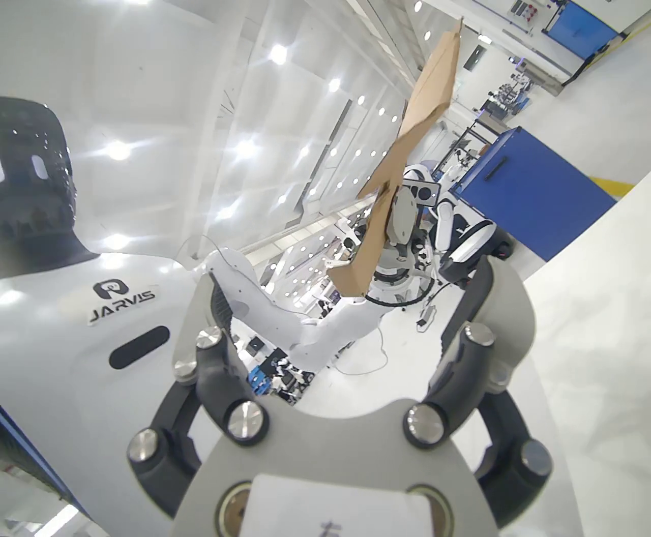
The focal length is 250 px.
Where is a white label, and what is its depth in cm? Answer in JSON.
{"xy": [283, 506], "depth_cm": 4.6}
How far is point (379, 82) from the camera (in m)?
5.825
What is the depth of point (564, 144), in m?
2.921
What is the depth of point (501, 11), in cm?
406.6
